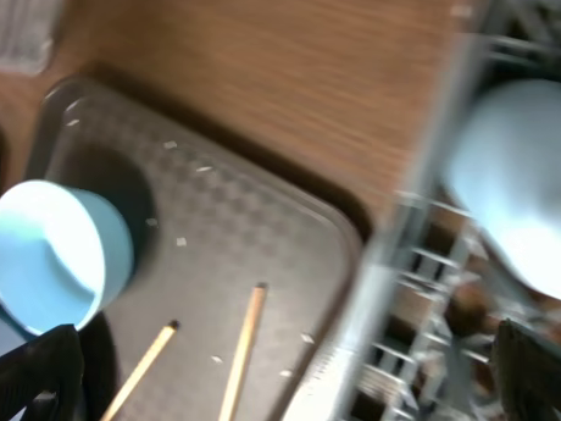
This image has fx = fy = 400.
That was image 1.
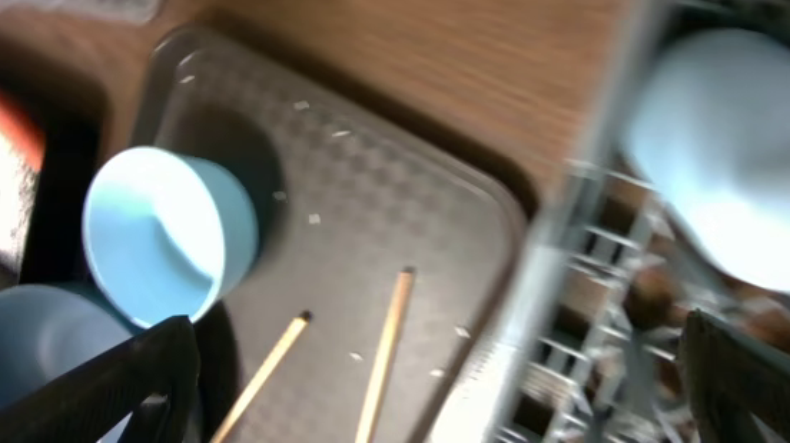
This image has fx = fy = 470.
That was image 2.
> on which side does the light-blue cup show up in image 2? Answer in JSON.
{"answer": "left"}
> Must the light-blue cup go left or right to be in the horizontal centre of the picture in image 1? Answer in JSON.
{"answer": "right"}
